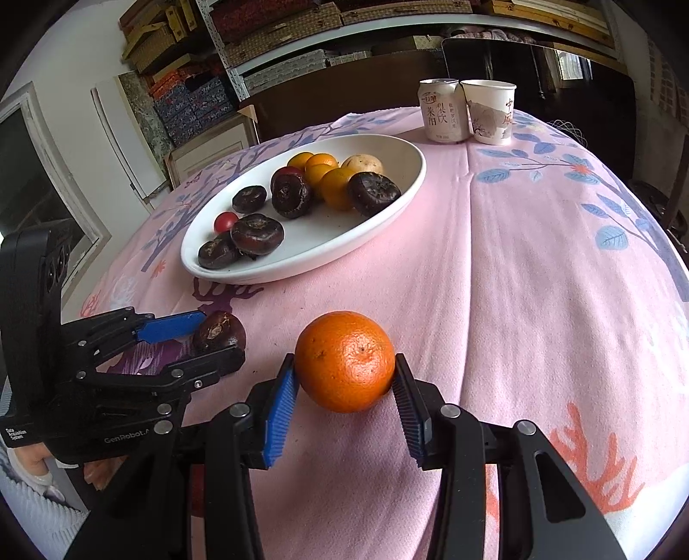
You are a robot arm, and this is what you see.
The real width of the tangerine is roughly 42 mm.
The depth of the tangerine is 100 mm.
